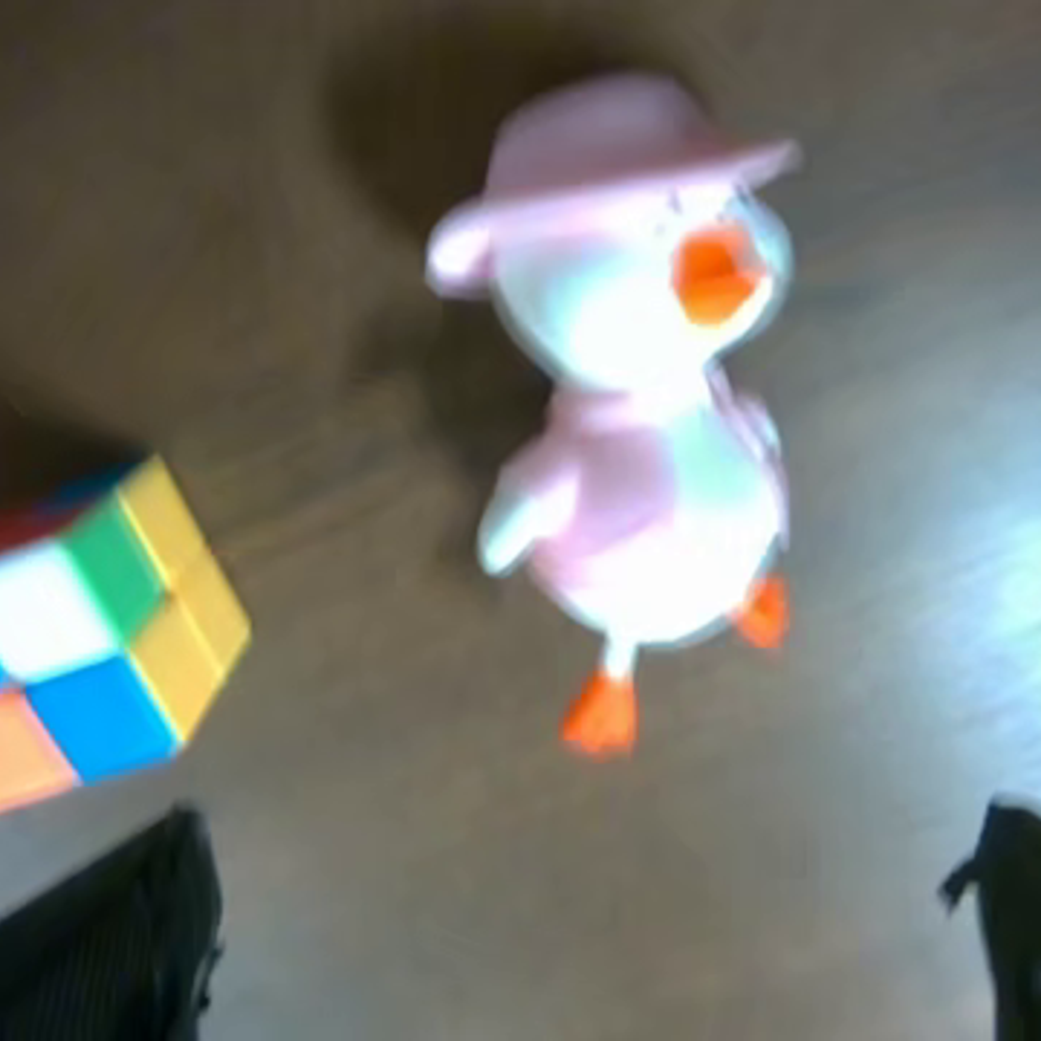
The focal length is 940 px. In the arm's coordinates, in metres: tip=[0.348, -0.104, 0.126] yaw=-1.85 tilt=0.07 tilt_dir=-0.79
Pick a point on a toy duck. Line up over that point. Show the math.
Toy duck: at (617, 241)
Going straight down, the gripper lands at: (558, 534)
Offset right in the image ≈ 0.010 m
Offset up in the image ≈ 0.054 m
Image right, in the arm's axes = (cos(yaw), sin(yaw)) = (cos(-1.85), sin(-1.85)) = (-0.276, -0.961)
Image up, in the arm's axes = (-sin(yaw), cos(yaw)) = (0.961, -0.276)
Move = offset right · image right + offset up · image up = 0.010 · (-0.276, -0.961) + 0.054 · (0.961, -0.276) = (0.049, -0.025) m
Target = tip + move = (0.348, -0.104) + (0.049, -0.025) = (0.397, -0.129) m
Distance to move = √(0.049² + (-0.025)²) = 0.055 m
Lined up before the move (within 0.02 m)? 0.055 ≥ 0.02, so no
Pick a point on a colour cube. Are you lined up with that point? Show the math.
Colour cube: at (44, 649)
Going straight down, the gripper lands at: (558, 534)
Offset right in the image ≈ -0.100 m
Offset up in the image ≈ -0.022 m
Image right, in the arm's axes = (cos(yaw), sin(yaw)) = (cos(-1.85), sin(-1.85)) = (-0.276, -0.961)
Image up, in the arm's axes = (-sin(yaw), cos(yaw)) = (0.961, -0.276)
Move = offset right · image right + offset up · image up = -0.100 · (-0.276, -0.961) + (-0.022) · (0.961, -0.276) = (0.006, 0.102) m
Target = tip + move = (0.348, -0.104) + (0.006, 0.102) = (0.354, -0.002) m
Distance to move = √(0.006² + 0.102²) = 0.102 m
Lined up (within 0.02 m)? 0.102 ≥ 0.02, so no
